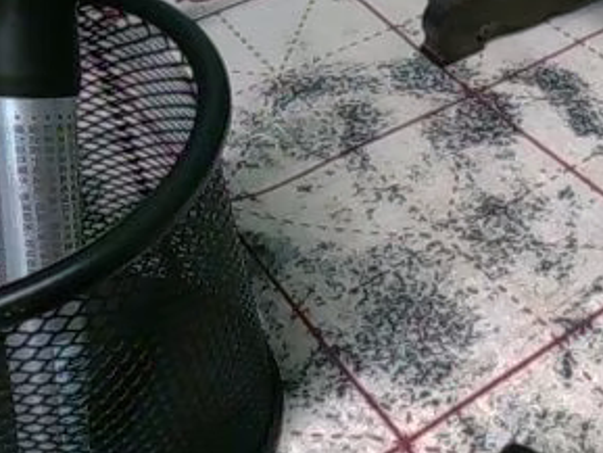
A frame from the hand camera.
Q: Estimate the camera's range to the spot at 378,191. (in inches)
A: Approximately 10.0 in.
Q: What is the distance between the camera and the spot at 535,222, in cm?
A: Roughly 23.7 cm.
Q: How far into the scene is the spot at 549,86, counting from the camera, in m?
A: Looks like 0.281 m.
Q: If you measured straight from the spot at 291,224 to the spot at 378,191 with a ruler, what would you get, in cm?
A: Around 2.9 cm, point to point.
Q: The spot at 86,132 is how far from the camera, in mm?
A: 193 mm or so.
